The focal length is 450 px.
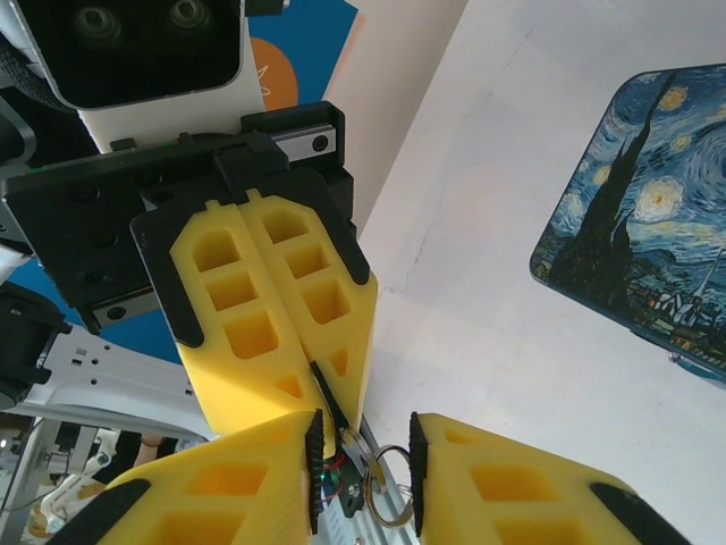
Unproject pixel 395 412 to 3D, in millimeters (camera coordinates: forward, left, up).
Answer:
(490, -38, -154)

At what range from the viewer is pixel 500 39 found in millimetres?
539

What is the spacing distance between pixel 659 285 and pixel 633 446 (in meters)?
0.12

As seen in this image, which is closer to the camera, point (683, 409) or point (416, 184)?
point (683, 409)

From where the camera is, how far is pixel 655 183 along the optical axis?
0.22m

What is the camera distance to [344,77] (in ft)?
2.35

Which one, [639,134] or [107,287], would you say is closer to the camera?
[107,287]

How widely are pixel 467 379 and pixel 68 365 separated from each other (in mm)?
356

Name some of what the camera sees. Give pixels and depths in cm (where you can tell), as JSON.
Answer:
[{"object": "pale table", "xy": [511, 136], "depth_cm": 46.1}, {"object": "metal key ring", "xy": [391, 487]}, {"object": "starry-night box", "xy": [635, 217], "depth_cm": 22.3}]

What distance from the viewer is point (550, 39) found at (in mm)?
452

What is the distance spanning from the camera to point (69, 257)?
12.5 centimetres

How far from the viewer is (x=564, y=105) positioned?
405 millimetres

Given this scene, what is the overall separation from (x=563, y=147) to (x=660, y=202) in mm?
195

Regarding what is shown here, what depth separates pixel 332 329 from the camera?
0.11m

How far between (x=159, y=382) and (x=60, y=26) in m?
0.41

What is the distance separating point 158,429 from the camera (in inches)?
18.10

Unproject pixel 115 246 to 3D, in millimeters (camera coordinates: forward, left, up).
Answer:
(131, 72, 8)

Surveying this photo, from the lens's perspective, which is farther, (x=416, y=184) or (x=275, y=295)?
(x=416, y=184)
